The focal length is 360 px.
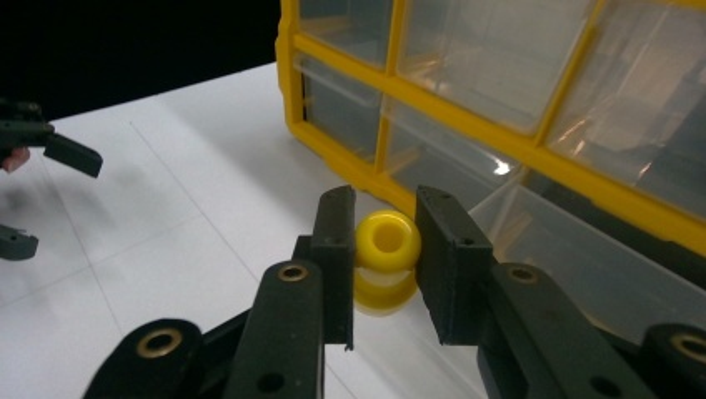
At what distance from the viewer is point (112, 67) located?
25.91 inches

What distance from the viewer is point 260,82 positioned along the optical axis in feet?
1.711

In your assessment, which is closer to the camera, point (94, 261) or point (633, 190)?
point (633, 190)

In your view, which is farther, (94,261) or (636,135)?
(94,261)

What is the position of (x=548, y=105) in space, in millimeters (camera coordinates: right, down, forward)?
(109, -52, 199)

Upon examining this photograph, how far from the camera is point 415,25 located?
24.4 centimetres

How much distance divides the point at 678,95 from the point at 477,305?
6.31 inches

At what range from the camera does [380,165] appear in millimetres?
333

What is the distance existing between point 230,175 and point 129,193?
0.306 ft

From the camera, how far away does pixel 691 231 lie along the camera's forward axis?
17.2cm

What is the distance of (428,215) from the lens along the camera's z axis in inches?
3.51

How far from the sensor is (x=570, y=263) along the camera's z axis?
21.2 cm

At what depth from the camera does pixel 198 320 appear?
0.827ft

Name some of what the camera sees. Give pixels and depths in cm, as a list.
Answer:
- yellow spool (387, 248): 9.4 cm

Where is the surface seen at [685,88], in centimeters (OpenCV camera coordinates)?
(14.5, -4.8, 15.7)

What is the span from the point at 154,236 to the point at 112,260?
3.4 cm

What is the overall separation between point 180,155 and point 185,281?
167 millimetres

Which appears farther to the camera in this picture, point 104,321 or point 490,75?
point 104,321
